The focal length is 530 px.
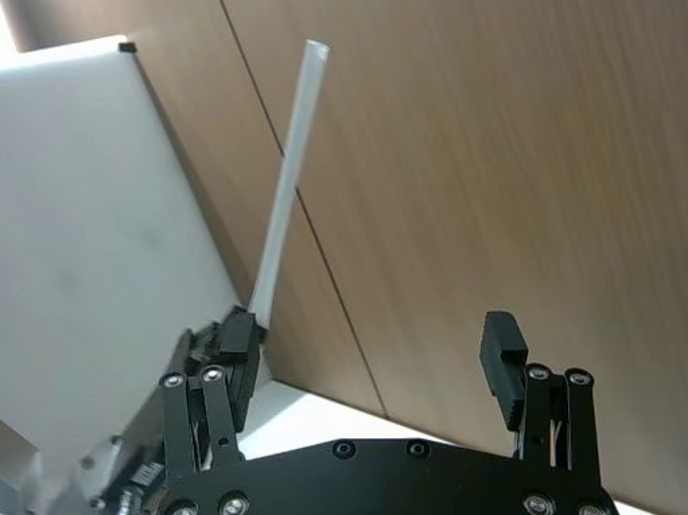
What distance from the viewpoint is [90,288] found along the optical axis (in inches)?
36.77

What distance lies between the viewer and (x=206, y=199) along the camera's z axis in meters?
1.009

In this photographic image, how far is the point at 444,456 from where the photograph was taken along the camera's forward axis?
0.392 ft

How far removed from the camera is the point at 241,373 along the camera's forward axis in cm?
16.2

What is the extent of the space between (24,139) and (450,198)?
2.556 feet

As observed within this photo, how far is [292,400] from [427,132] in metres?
0.625

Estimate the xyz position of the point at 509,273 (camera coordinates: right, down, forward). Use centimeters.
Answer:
(14.2, 1.4, 45.5)

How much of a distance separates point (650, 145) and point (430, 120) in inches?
7.10

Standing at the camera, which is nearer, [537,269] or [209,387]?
[209,387]

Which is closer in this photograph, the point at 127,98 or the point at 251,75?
the point at 251,75

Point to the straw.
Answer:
(287, 178)

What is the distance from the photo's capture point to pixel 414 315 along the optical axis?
591 millimetres

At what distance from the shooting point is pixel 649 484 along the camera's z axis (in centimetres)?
43.6

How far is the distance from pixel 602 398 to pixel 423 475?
0.380 m

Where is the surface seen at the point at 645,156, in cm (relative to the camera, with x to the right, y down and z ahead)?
(18.6, -6.3, 32.8)

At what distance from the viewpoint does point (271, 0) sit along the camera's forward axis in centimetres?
57.7

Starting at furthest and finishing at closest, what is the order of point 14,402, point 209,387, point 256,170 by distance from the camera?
point 14,402
point 256,170
point 209,387

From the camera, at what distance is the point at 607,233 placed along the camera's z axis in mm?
369
